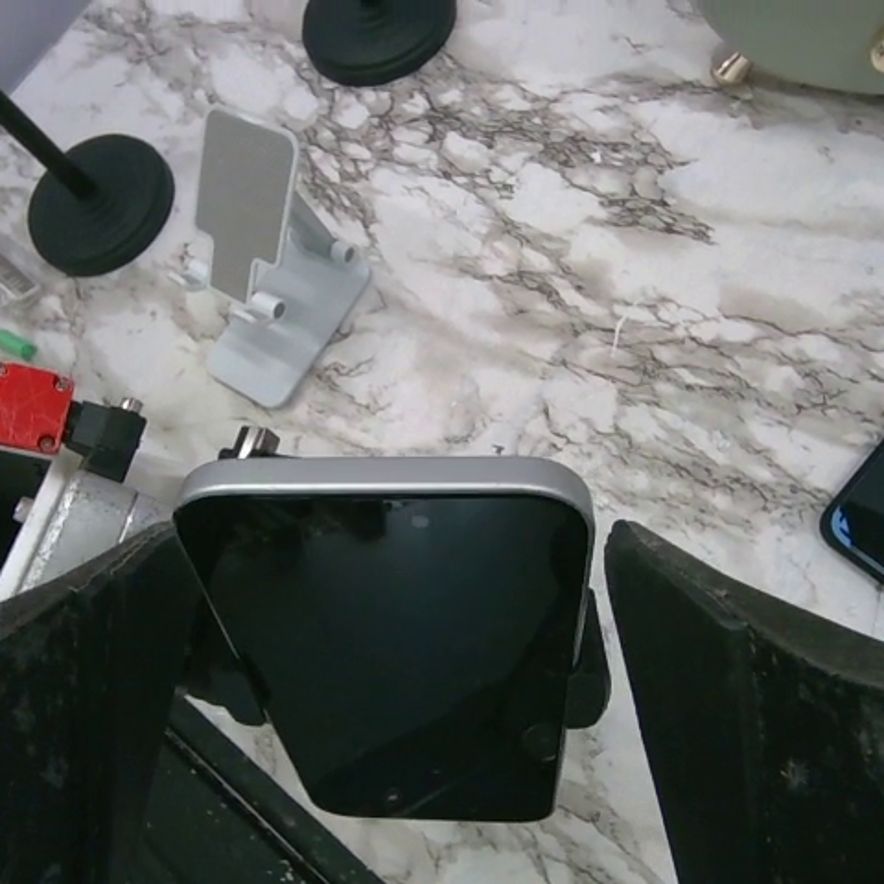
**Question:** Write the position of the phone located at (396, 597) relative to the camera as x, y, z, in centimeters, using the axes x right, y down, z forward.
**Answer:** (-0.6, 3.1, 14.9)

